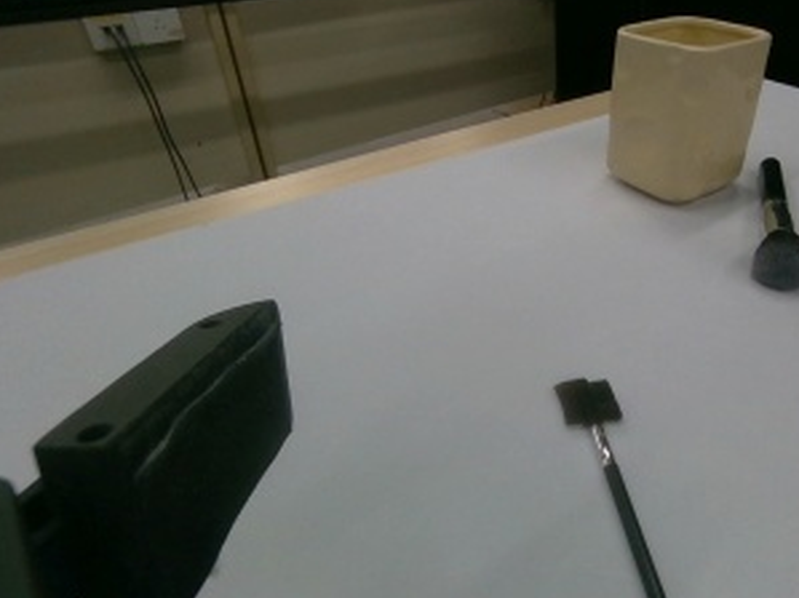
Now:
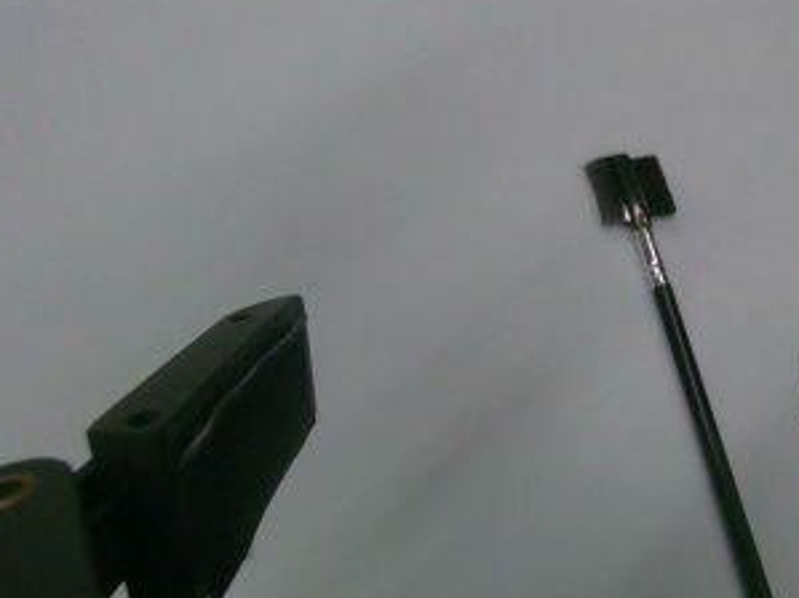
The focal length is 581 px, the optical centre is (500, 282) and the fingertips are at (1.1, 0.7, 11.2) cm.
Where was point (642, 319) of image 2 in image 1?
[595, 492]
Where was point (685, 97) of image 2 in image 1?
[630, 346]
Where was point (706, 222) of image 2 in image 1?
[648, 430]
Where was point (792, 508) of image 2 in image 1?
out of view
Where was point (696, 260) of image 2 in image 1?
[640, 453]
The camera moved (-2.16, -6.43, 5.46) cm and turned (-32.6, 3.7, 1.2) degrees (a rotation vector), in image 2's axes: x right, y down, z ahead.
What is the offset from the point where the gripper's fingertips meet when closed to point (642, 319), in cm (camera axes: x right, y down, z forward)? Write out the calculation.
Match in image 1: (595, 492)
Lens distortion: small
Corrected for the turn = (595, 492) rotated by (32.6, -3.7, -1.2) degrees = (554, 149)
Disparity in y = 149 - 319 = -170 px
Pixels from centre = 149 - 282 = -133 px
Depth = (focal length * move down - pixels from centre * move ahead) / disparity = (581 * (-6.43) - (-133) * 5.46) / (-170) = (-3735.83 - (-726.18)) / (-170) = -3009.65 / (-170) = 17.7 cm
Right of the camera = (x - centre x) * depth / focal length = (642 - 500) * 17.7 / 581 = 4.3 cm
Down from the camera = (y - centre y) * depth / focal length = (319 - 282) * 17.7 / 581 = 1.1 cm
From the fingertips = (right, down, depth) - fingertips = (4.3, 1.1, 17.7) - (1.1, 0.7, 11.2) = (3.2, 0.4, 6.5) cm
Between the fingers? no
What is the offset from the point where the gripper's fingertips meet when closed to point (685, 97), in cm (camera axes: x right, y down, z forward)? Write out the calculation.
Match in image 1: (630, 346)
Lens distortion: small
Corrected for the turn = (630, 346) rotated by (32.6, -3.7, -1.2) degrees = (600, -7)
Disparity in y = -7 - 97 = -104 px
Pixels from centre = -7 - 282 = -289 px
Depth = (focal length * move down - pixels from centre * move ahead) / disparity = (581 * (-6.43) - (-289) * 5.46) / (-104) = (-3735.83 - (-1577.94)) / (-104) = -2157.89 / (-104) = 20.7 cm
Right of the camera = (x - centre x) * depth / focal length = (685 - 500) * 20.7 / 581 = 6.6 cm
Down from the camera = (y - centre y) * depth / focal length = (97 - 282) * 20.7 / 581 = -6.6 cm
From the fingertips = (right, down, depth) - fingertips = (6.6, -6.6, 20.7) - (1.1, 0.7, 11.2) = (5.5, -7.3, 9.5) cm
Between the fingers? no
